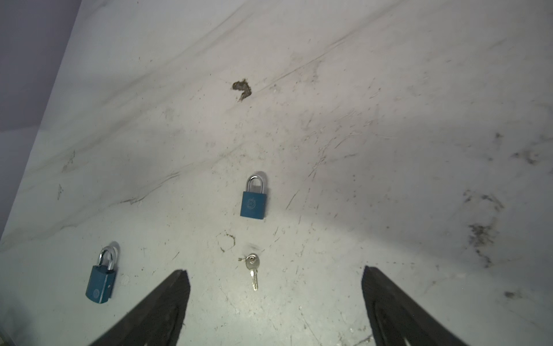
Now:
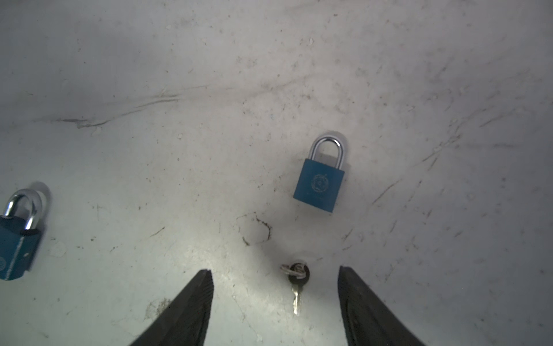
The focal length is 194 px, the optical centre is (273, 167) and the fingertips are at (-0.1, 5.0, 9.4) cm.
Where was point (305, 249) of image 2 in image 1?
[254, 246]
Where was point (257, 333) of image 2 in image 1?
[235, 308]
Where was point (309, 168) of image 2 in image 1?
[245, 196]
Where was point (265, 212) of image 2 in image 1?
[230, 229]
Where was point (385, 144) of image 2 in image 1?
[287, 171]
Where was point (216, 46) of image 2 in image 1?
[194, 140]
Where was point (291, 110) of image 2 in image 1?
[236, 165]
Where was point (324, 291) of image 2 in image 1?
[268, 271]
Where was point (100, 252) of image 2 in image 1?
[146, 276]
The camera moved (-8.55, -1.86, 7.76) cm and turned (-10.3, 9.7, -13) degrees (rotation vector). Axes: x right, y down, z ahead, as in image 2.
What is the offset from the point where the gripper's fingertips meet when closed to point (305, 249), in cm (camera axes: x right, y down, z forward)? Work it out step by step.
Match in image 1: (254, 246)
Lens distortion: small
With the camera's turn undone = (254, 246) rotated by (10.3, -9.7, 13) degrees = (209, 200)
Disparity in x = 209 - 305 = -96 px
Pixels from centre = 209 - 273 = -64 px
Depth = (focal length * move right - pixels from centre * move ahead) / disparity = (194 * (-8.55) - (-64) * 7.76) / (-96) = (-1658.7 - (-496.64)) / (-96) = -1162.06 / (-96) = 12.1 cm
Right of the camera ≈ 2.0 cm
Down from the camera ≈ 4.8 cm
From the fingertips = (right, down, depth) - fingertips = (2.0, 4.8, 12.1) - (-0.1, 5.0, 9.4) = (2.1, -0.2, 2.7) cm
Between the fingers? no
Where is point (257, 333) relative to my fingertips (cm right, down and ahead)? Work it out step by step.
Match in image 1: (235, 308)
Lens distortion: small
With the camera's turn undone = (235, 308) rotated by (10.3, -9.7, 13) degrees = (179, 252)
Disparity in y = 252 - 333 = -81 px
Pixels from centre = 252 - 167 = 85 px
Depth = (focal length * move down - pixels from centre * move ahead) / disparity = (194 * (-1.86) - 85 * 7.76) / (-81) = (-360.84 - 659.6) / (-81) = -1020.44 / (-81) = 12.6 cm
Right of the camera ≈ -1.0 cm
Down from the camera ≈ 10.1 cm
From the fingertips = (right, down, depth) - fingertips = (-1.0, 10.1, 12.6) - (-0.1, 5.0, 9.4) = (-0.9, 5.1, 3.2) cm
Between the fingers? no
